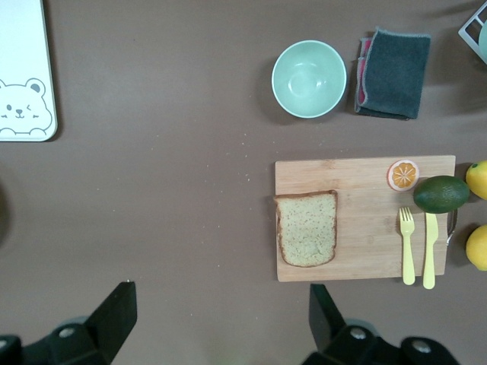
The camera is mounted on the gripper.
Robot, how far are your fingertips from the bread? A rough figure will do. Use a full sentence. The distance separating the bread from the fingertips is 39 cm.
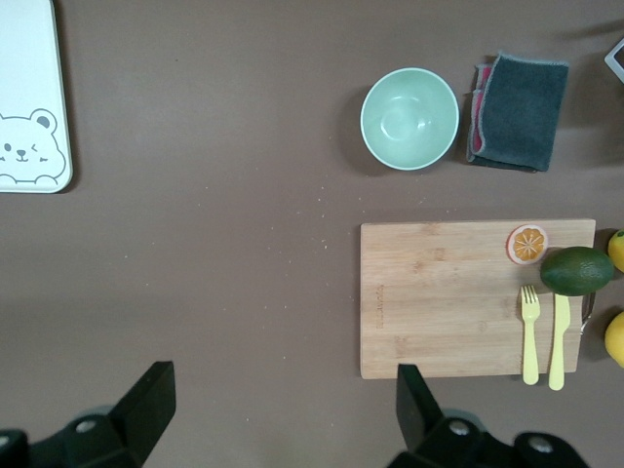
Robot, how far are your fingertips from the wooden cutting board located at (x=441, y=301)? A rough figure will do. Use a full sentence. The distance separating the wooden cutting board from the fingertips is 42 cm.
